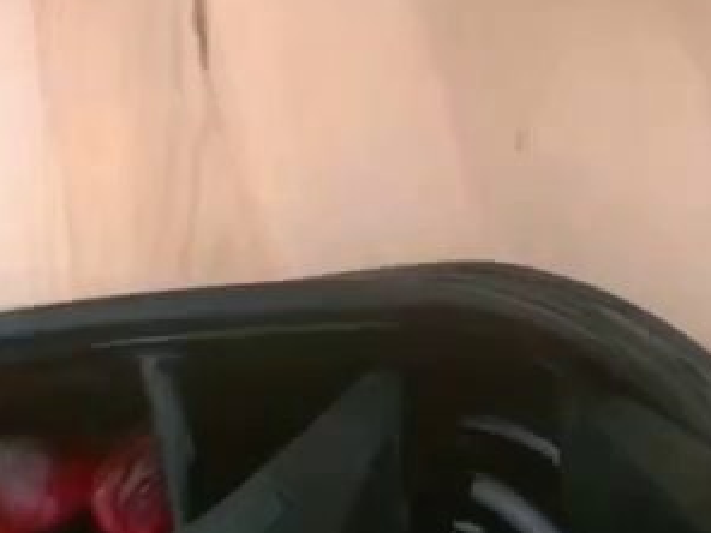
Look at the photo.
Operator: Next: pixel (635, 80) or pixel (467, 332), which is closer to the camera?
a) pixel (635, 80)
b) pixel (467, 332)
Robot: b
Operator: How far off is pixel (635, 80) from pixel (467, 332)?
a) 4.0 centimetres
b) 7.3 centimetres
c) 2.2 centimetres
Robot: b
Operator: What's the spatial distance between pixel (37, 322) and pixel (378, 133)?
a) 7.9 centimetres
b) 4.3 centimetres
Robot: a
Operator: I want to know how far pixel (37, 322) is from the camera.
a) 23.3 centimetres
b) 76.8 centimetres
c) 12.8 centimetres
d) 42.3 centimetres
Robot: c
